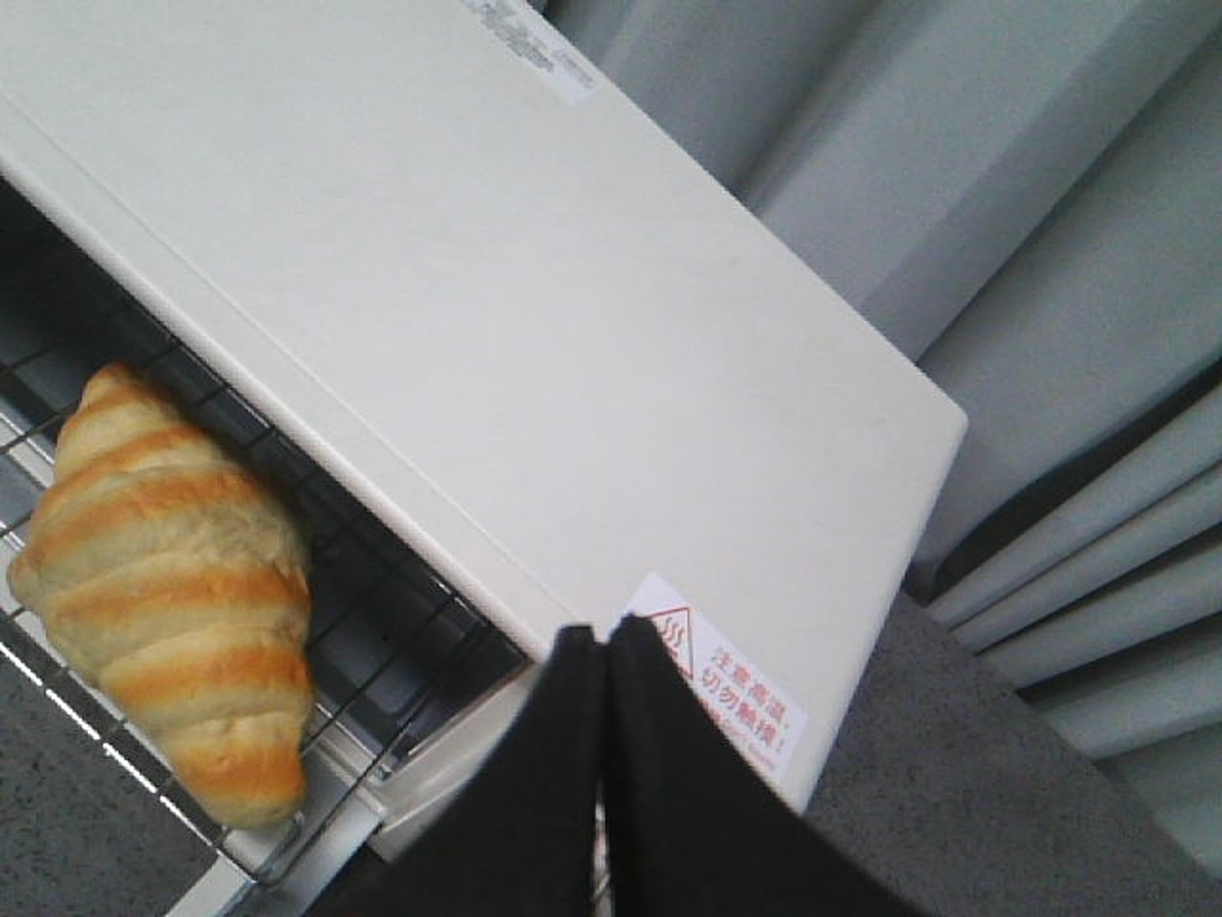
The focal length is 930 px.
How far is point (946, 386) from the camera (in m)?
0.55
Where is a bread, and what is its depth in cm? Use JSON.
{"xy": [159, 568], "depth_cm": 25.9}
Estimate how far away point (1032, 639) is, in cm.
59.4
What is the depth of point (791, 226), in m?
0.52
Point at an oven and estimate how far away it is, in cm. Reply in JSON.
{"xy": [548, 392], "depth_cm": 25.6}
